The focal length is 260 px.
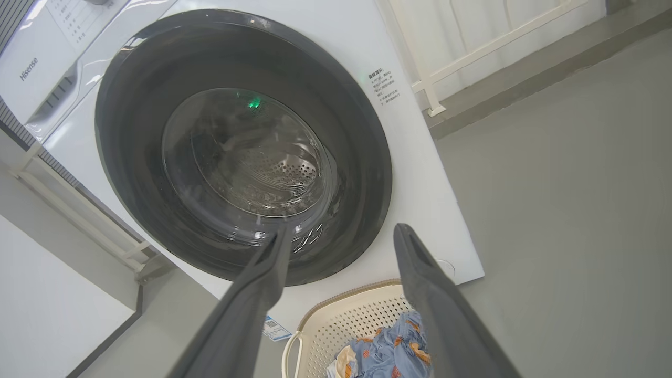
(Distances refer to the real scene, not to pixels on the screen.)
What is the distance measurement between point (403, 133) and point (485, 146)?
0.68 m

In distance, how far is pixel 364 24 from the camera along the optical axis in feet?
1.06

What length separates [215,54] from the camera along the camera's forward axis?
32.7 cm

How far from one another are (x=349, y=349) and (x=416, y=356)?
147 mm

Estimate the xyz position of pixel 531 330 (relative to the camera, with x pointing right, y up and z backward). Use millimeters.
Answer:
(347, -246, -439)

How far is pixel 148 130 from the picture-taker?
1.320ft

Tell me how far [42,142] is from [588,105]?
4.563 ft

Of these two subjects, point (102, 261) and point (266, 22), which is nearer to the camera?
point (266, 22)

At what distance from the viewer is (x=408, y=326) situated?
49.2 centimetres

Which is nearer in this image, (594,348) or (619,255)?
(594,348)

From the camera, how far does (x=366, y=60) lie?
1.126 feet

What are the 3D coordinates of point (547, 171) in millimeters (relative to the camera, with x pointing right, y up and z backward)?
(579, 51, -685)

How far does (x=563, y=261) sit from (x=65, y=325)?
2.12 m

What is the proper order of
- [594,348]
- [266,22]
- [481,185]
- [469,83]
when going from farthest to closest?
[469,83] → [481,185] → [594,348] → [266,22]

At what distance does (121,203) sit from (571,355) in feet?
2.68

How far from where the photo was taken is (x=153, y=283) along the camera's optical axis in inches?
64.34

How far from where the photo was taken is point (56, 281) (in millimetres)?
1226

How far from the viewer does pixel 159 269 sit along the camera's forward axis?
1.58 metres

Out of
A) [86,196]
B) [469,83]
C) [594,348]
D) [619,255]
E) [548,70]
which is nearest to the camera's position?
[594,348]

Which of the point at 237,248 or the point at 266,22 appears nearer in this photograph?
the point at 266,22

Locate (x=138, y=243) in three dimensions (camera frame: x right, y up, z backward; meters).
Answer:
(-1.209, -0.335, -1.586)

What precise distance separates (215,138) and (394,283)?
43.1 centimetres

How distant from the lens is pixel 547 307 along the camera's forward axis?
17.77 inches
